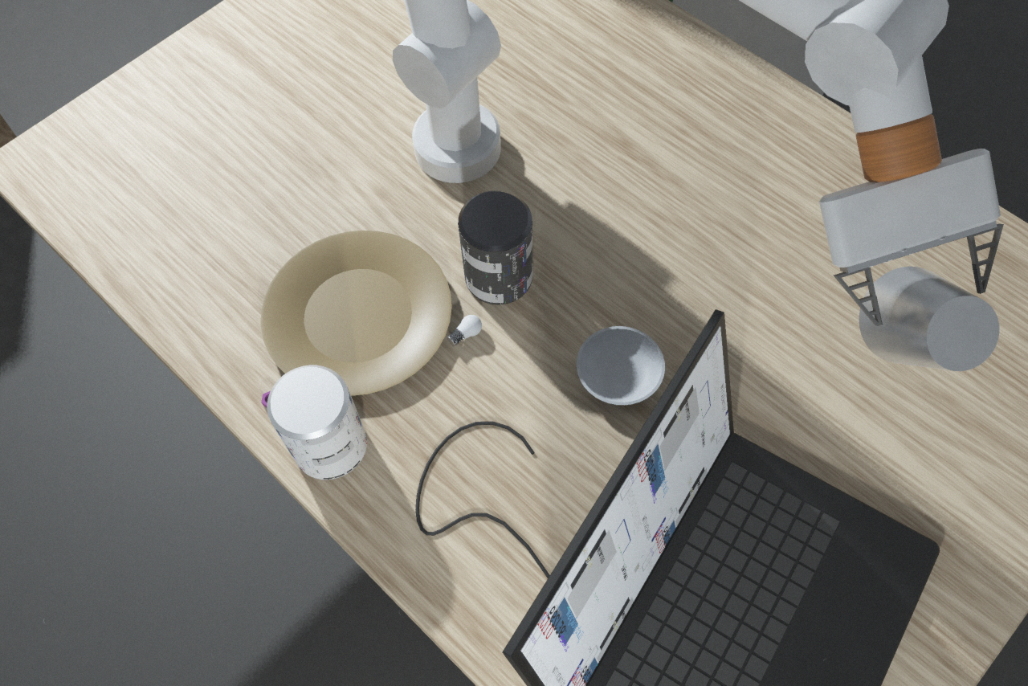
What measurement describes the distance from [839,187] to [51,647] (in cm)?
130.4

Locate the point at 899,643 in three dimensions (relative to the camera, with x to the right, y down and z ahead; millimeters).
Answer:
(339, 264, 841)

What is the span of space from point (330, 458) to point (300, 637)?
0.677 meters

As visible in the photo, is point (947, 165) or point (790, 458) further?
point (790, 458)

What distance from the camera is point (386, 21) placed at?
1230mm

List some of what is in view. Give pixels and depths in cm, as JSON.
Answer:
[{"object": "bowl", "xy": [620, 365], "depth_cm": 98.4}, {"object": "can", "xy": [496, 247], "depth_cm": 93.0}]

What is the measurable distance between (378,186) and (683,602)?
0.572 metres

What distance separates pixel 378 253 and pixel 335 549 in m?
0.647

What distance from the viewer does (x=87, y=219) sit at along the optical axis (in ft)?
3.582

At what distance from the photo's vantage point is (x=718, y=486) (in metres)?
0.912

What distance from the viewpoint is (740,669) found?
0.832 meters

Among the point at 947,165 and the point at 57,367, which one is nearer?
the point at 947,165

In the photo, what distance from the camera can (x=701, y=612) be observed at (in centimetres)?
85.5

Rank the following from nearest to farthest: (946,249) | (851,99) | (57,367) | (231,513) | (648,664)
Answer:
(851,99) → (648,664) → (946,249) → (231,513) → (57,367)

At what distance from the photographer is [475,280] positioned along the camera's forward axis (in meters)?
0.994

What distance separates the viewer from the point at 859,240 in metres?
0.771

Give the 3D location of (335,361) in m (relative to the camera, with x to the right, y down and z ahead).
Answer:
(-0.186, 0.020, 0.992)

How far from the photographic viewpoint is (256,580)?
1496mm
